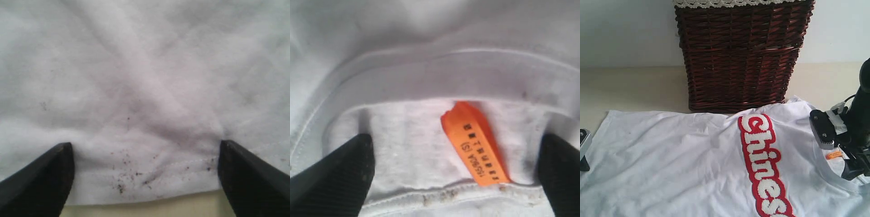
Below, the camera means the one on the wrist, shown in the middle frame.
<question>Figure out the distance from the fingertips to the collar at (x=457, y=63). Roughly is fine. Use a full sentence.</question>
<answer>The gap from the gripper tips to the collar at (x=457, y=63) is around 5 cm.</answer>
